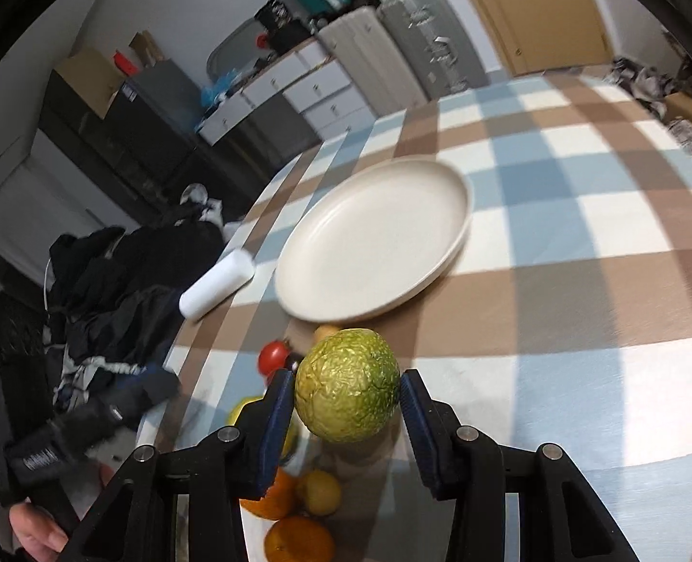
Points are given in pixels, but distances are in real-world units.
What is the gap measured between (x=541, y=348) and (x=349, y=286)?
0.163m

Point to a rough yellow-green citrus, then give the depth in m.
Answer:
[347,385], 0.099 m

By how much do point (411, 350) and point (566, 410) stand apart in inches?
4.21

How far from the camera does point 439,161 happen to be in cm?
25.5

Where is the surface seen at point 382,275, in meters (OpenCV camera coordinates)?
(0.030, -0.005, 0.241)

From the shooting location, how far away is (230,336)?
0.324 m

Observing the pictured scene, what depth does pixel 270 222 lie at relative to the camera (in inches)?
18.30

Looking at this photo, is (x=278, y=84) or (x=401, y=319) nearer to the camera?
(x=401, y=319)

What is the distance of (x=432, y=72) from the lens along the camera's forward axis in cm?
114.4

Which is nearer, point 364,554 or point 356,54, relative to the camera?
point 364,554

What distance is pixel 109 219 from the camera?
7.720 ft

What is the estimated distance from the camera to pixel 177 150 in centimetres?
165.9

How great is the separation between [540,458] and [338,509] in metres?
0.137

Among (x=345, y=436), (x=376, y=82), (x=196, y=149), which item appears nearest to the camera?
(x=345, y=436)

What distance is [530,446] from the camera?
0.109m

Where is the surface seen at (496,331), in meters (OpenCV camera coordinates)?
(0.091, 0.029, 0.160)

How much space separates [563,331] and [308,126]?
7.214 feet

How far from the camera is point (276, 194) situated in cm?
53.9
